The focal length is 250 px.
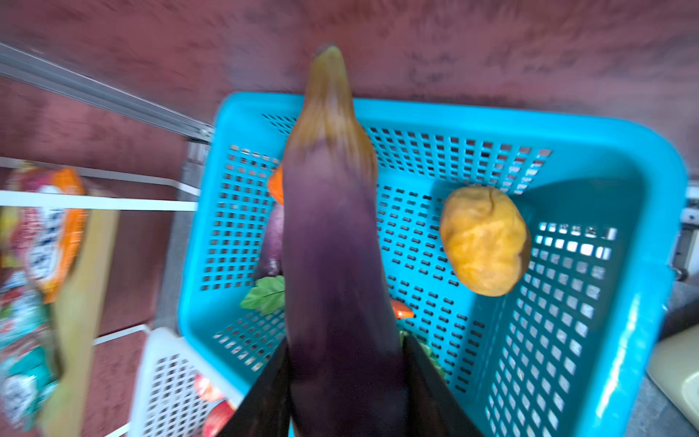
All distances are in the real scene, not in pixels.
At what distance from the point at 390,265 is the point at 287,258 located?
0.697 feet

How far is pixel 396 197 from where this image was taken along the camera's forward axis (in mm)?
277

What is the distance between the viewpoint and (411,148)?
203 mm

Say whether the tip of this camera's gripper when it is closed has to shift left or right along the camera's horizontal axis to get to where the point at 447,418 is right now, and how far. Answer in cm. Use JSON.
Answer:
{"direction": "right", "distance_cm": 2.6}

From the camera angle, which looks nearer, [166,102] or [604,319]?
[604,319]

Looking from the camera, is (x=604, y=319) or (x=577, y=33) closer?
(x=577, y=33)

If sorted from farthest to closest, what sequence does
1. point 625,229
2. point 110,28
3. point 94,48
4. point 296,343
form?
point 94,48 → point 110,28 → point 625,229 → point 296,343

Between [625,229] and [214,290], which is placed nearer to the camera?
[625,229]

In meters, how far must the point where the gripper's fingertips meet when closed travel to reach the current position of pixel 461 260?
0.14

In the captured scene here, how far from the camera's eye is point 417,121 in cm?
16.3

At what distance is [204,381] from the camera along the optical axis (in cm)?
31.7

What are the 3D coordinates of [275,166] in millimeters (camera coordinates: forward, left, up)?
(321, 92, 56)

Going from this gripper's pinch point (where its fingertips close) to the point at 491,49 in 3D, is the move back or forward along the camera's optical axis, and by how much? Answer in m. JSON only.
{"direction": "forward", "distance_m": 0.020}

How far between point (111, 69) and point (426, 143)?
36.9 centimetres

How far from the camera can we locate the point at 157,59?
0.728 ft

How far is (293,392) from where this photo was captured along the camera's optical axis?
7.5 centimetres

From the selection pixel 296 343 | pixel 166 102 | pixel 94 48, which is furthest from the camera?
pixel 166 102

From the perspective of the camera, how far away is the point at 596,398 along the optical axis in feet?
0.41

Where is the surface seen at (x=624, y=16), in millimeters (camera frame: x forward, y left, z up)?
(84, -96, 63)

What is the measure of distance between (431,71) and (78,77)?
48.3cm

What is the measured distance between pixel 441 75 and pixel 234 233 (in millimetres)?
270

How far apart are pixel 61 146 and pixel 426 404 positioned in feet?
1.79

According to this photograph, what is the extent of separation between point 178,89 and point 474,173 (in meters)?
0.35

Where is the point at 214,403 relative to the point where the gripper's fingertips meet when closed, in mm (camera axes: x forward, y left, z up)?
(290, 205, -231)

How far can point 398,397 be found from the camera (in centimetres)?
7.1

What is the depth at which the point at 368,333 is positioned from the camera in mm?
72

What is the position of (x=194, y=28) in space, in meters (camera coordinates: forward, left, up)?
(0.158, 0.097, 0.110)
